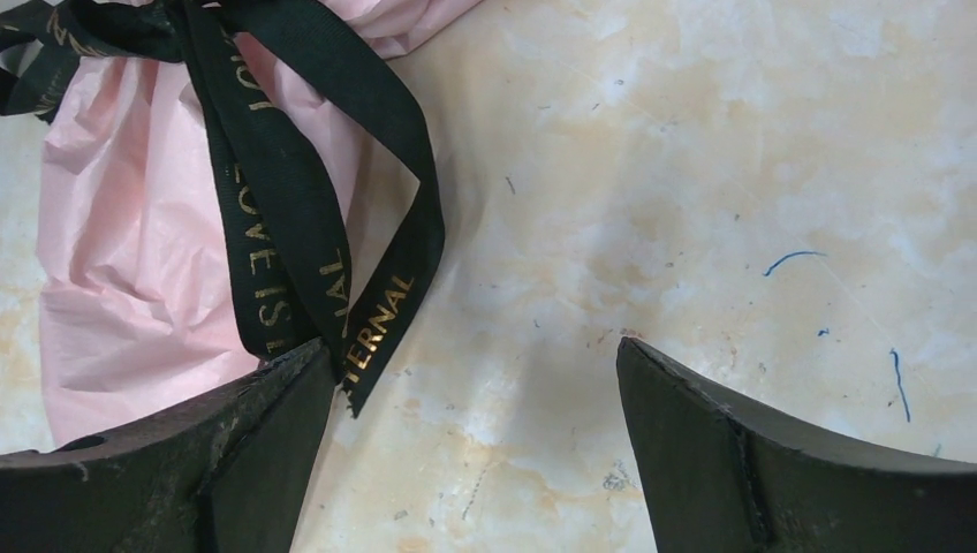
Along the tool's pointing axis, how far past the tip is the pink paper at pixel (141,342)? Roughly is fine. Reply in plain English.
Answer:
1 inch more.
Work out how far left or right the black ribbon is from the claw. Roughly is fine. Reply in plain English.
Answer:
Just about 2 inches left.
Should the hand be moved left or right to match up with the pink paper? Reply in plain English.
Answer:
Easy: left.
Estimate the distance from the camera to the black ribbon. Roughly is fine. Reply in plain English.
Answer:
It's about 6 inches away.
